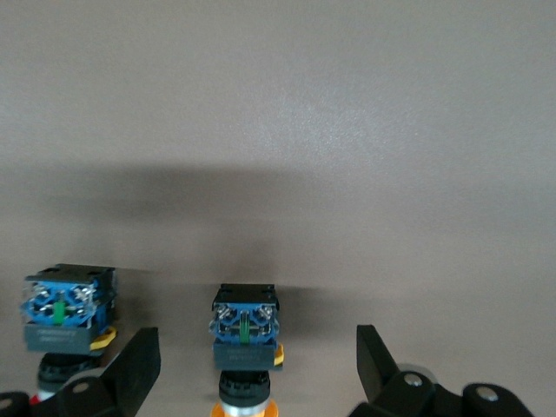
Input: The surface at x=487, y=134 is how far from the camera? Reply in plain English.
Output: It's about 7.7 inches away.
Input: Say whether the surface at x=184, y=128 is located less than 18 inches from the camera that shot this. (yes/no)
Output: Yes
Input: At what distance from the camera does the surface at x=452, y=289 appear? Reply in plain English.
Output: The depth is 8.2 inches.
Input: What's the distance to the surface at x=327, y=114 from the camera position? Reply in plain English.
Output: The depth is 7.5 inches.
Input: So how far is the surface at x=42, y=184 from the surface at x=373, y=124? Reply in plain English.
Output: roughly 7.5 inches
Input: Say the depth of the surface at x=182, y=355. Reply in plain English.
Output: Looks like 8.1 inches.
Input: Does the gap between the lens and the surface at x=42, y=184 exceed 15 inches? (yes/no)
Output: No
